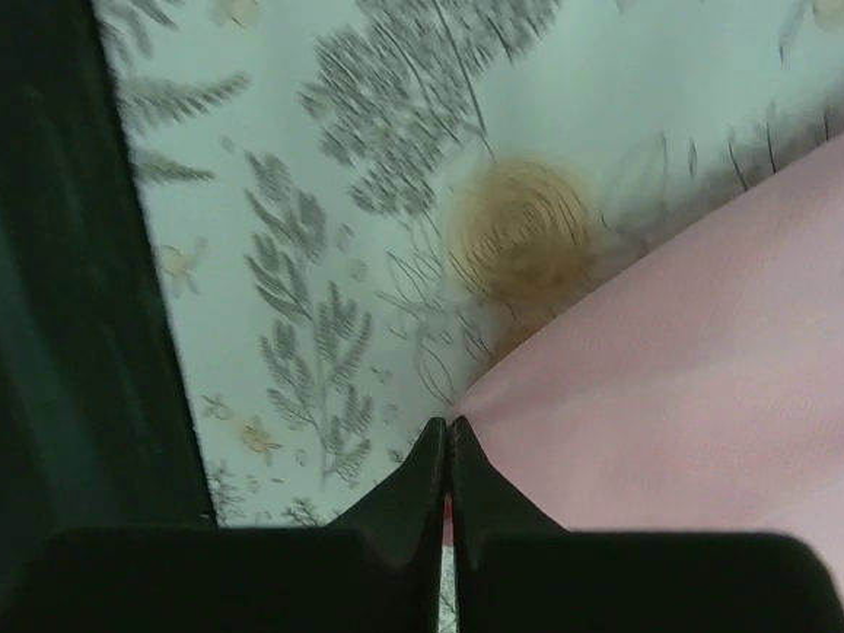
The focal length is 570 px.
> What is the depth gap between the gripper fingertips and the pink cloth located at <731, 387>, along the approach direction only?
1.6cm
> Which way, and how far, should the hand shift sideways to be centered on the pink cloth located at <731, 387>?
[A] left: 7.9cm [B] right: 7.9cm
B
